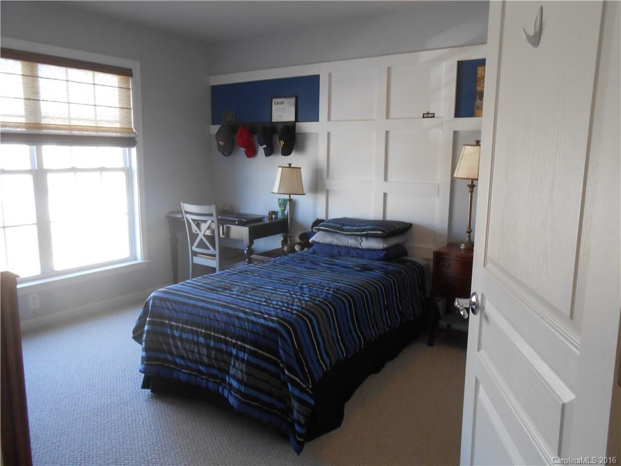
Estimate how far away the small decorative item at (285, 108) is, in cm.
416.7
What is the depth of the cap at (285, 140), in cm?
410.9
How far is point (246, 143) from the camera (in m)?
4.41
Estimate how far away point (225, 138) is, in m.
4.57
